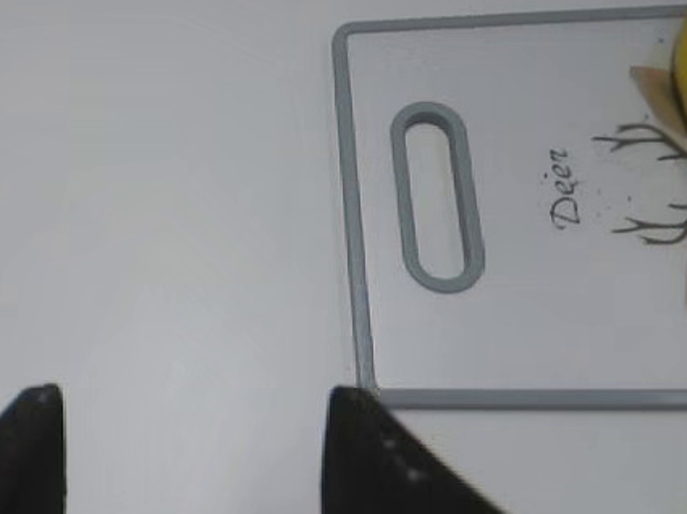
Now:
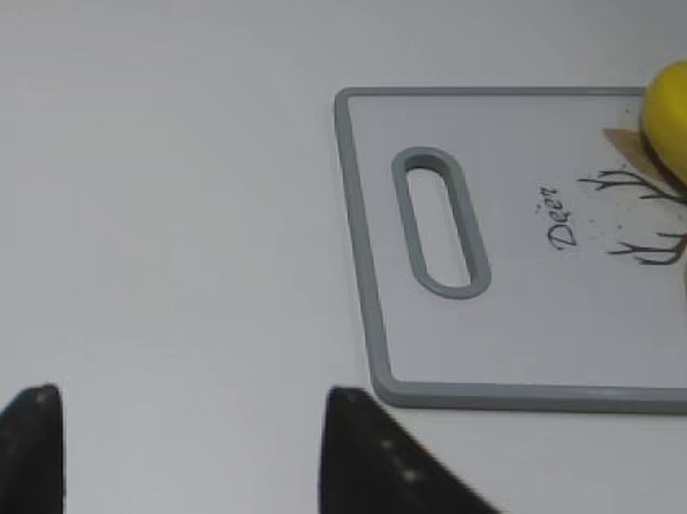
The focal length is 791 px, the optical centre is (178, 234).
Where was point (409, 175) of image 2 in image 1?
[409, 134]
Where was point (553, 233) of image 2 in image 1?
[557, 209]
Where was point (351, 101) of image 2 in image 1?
[351, 40]
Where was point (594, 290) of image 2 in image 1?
[590, 278]
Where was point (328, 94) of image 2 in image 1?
[327, 28]
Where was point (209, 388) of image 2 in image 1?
[200, 396]
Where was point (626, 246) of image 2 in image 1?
[632, 222]
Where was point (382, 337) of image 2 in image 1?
[368, 339]
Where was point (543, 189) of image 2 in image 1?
[553, 153]
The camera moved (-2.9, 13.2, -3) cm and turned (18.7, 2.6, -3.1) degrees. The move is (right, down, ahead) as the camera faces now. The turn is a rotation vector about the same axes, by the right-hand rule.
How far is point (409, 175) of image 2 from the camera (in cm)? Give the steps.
Match in image 1: (409, 134)
Lens distortion: small
Corrected for the turn = (409, 134) rotated by (-18.7, -2.6, 3.1) degrees = (371, 406)
Disparity in y = 406 - 175 = 231 px
Pixels from centre = 406 - 234 = 172 px
Depth = (focal length * move down - pixels from centre * move ahead) / disparity = (791 * 13.2 - 172 * (-3)) / 231 = (10441.2 - (-516)) / 231 = 10957.2 / 231 = 47.4 cm
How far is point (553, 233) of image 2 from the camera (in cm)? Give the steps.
Match in image 1: (557, 209)
Lens distortion: small
Corrected for the turn = (557, 209) rotated by (-18.7, -2.6, 3.1) degrees = (524, 493)
Disparity in y = 493 - 233 = 260 px
Pixels from centre = 493 - 234 = 259 px
Depth = (focal length * move down - pixels from centre * move ahead) / disparity = (791 * 13.2 - 259 * (-3)) / 260 = (10441.2 - (-777)) / 260 = 11218.2 / 260 = 43.1 cm
